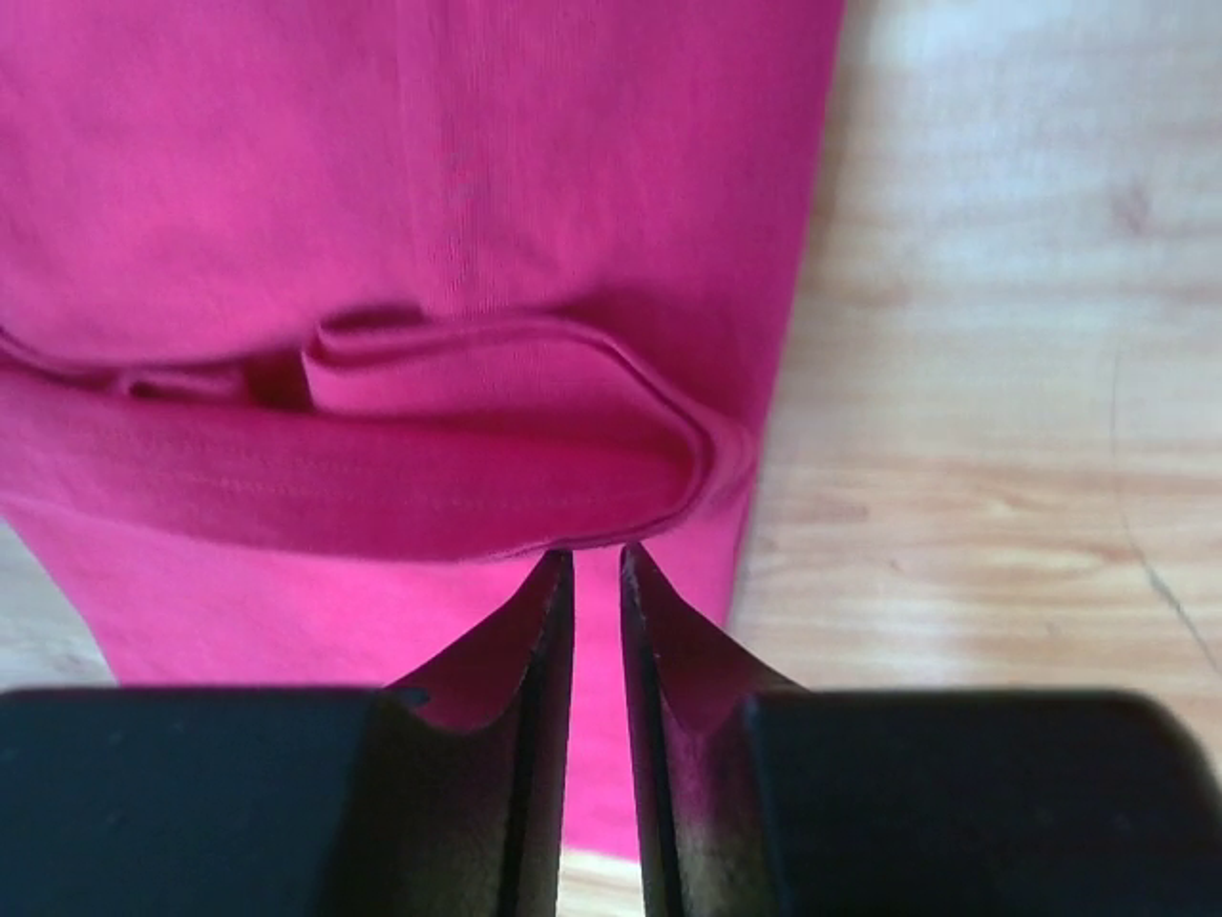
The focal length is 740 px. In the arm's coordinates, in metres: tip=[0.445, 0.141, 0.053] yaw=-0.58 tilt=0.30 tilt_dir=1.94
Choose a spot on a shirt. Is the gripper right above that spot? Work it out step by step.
Shirt: pixel (382, 153)
Spot straight below the gripper: (606, 529)
Offset right in the image ~ -0.042 m
Offset up in the image ~ 0.070 m
Image right, in the arm's axes = (cos(yaw), sin(yaw)) = (cos(-0.58), sin(-0.58)) = (0.836, -0.548)
Image up, in the arm's axes = (-sin(yaw), cos(yaw)) = (0.548, 0.836)
Move = offset right * image right + offset up * image up = -0.042 * (0.836, -0.548) + 0.070 * (0.548, 0.836) = (0.003, 0.082) m
Goal = tip + move = (0.445, 0.141) + (0.003, 0.082) = (0.448, 0.223) m
Distance to move = sqrt(0.003**2 + 0.082**2) = 0.082 m
Lined up (within 0.02 m)? 0.082 >= 0.02, so no
